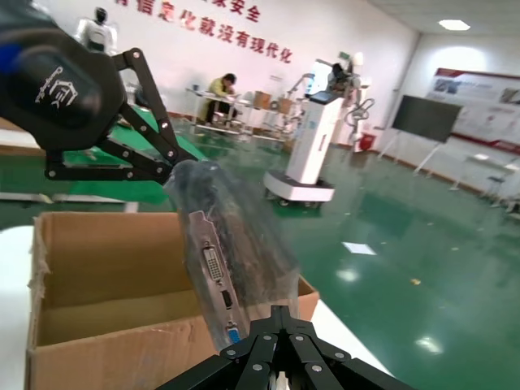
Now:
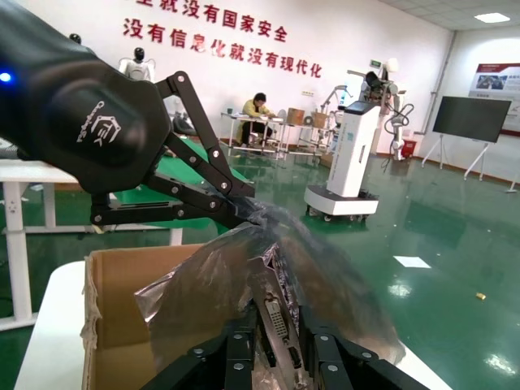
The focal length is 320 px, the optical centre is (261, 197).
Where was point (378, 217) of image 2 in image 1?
[332, 205]
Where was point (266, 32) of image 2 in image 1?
[239, 10]
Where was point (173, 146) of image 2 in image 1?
[126, 115]
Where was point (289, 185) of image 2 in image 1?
[250, 168]
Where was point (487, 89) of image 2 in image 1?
[443, 93]
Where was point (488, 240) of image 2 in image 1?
[429, 232]
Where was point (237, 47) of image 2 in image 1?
[208, 21]
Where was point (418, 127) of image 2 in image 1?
[378, 123]
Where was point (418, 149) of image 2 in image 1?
[376, 144]
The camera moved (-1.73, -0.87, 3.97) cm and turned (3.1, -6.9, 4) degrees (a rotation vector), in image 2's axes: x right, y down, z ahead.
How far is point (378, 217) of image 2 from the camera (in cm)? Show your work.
In image 1: (332, 205)
Lens distortion: small
Without the rotation = (332, 205) rotated by (-3.1, 6.9, -4) degrees = (375, 216)
Shift in x = 375 - 378 = -3 px, too small to triangulate
Depth ≈ 352.2 cm
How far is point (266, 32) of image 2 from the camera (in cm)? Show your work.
In image 1: (239, 10)
Lens distortion: small
Without the rotation = (239, 10) rotated by (-3.1, 6.9, -4) degrees = (266, 34)
Shift in y = 34 - 32 = 2 px, too small to triangulate
Depth ≈ 605.4 cm
